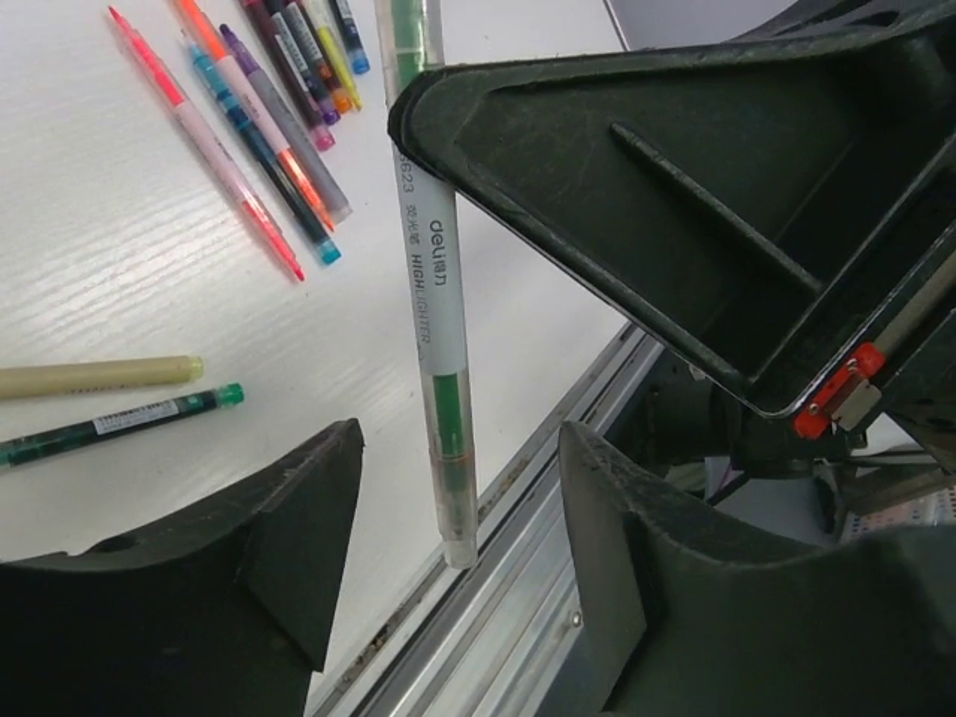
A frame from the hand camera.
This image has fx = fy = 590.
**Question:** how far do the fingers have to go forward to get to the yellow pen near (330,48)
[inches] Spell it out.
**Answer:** ten inches

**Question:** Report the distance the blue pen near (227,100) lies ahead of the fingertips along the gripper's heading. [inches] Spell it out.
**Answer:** seven inches

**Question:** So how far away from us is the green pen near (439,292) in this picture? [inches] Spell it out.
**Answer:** four inches

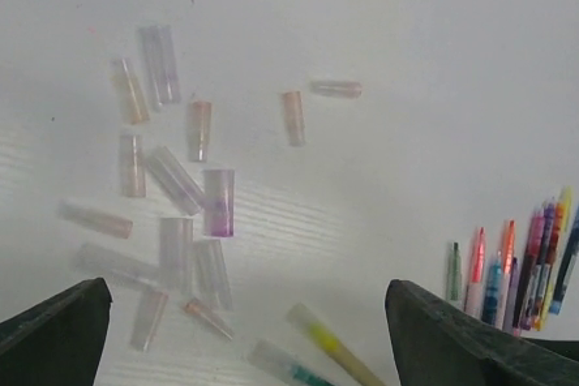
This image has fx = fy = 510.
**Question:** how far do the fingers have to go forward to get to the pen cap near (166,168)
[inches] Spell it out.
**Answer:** five inches

